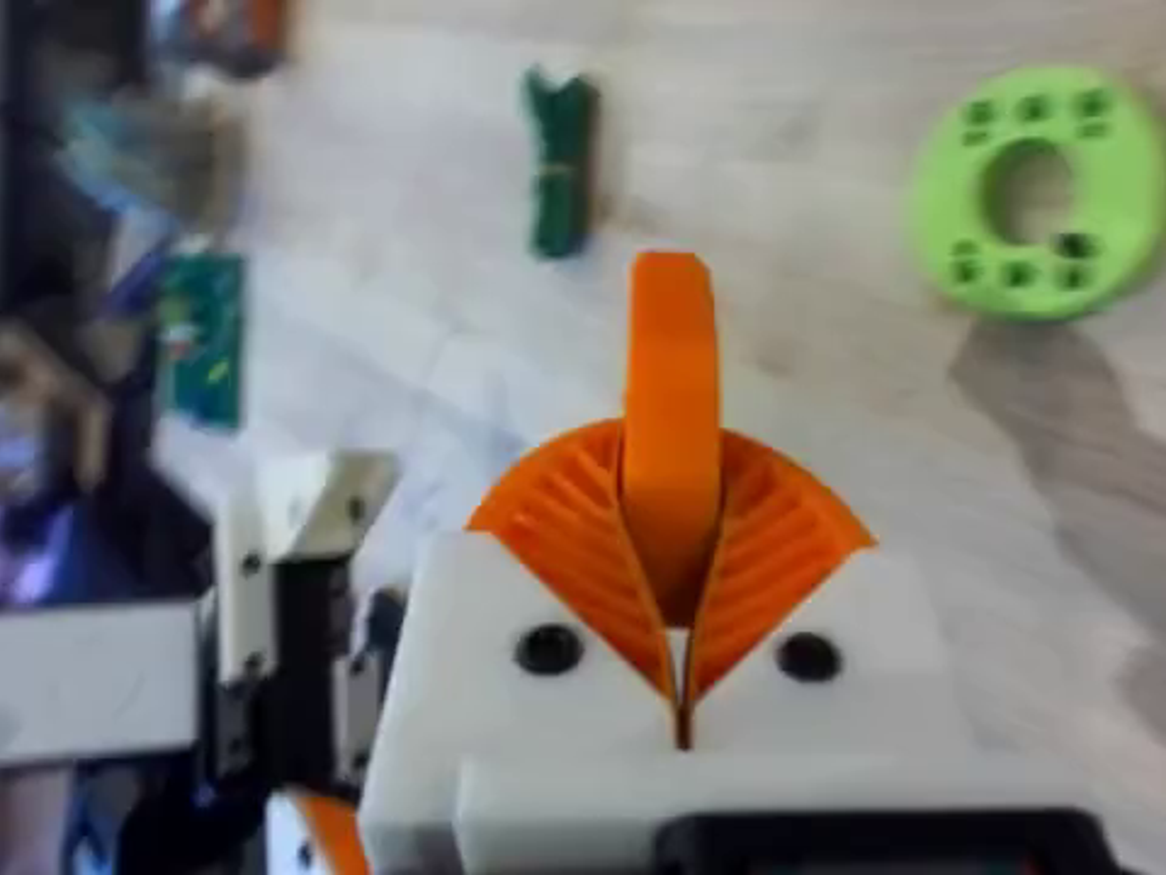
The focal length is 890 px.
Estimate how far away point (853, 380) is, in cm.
37.8
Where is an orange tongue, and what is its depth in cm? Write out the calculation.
Pixel: (669, 475)
Edge pixels: (623, 439), (720, 439)
Size in the image = 720 - 623 = 97 px
Actual size: about 1.6 cm
Depth = focal length * actual size / size in the image = 890 * 1.6 / 97 = 14.7 cm
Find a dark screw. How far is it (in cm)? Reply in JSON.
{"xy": [810, 655], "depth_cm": 11.5}
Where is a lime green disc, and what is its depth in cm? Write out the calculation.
Pixel: (1048, 108)
Edge pixels: (1040, 69), (1040, 319)
Size in the image = 319 - 69 = 250 px
Actual size: about 8.7 cm
Depth = focal length * actual size / size in the image = 890 * 8.7 / 250 = 31.0 cm
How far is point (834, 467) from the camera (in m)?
0.39
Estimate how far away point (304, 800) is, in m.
0.34
